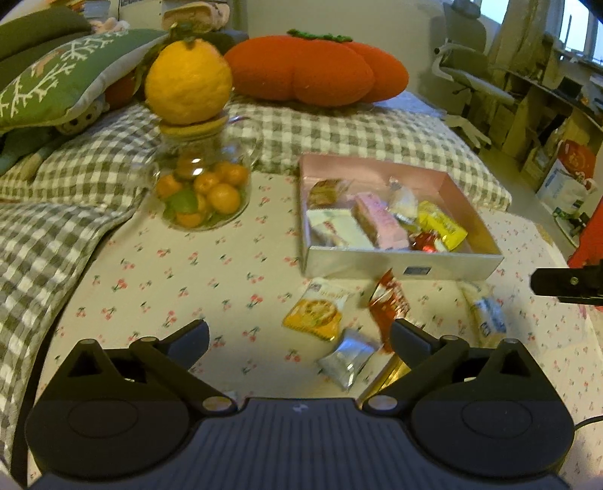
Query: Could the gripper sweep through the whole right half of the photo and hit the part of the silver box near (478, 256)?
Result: yes
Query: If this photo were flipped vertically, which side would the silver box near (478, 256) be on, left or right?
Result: right
